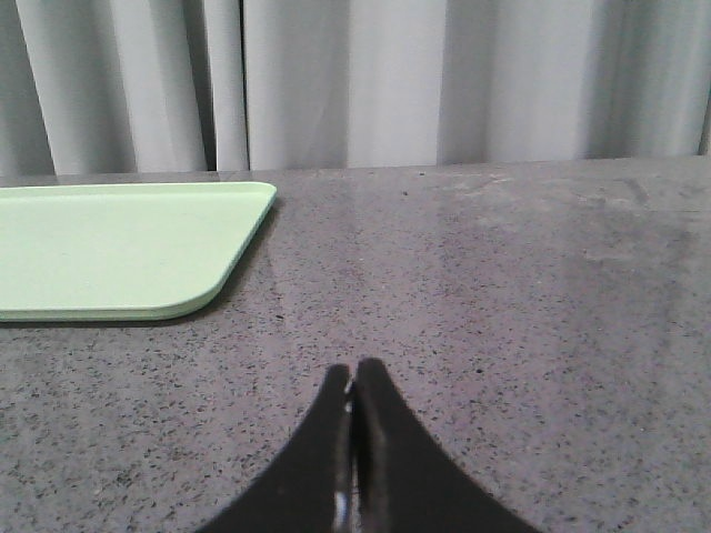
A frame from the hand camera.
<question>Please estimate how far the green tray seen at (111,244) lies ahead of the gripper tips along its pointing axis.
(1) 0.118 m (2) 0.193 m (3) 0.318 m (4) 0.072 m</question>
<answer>(3)</answer>
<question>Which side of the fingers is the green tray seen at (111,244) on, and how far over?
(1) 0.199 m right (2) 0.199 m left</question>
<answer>(2)</answer>
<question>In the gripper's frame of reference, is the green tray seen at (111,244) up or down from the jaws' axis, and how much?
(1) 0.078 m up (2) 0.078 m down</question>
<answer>(2)</answer>
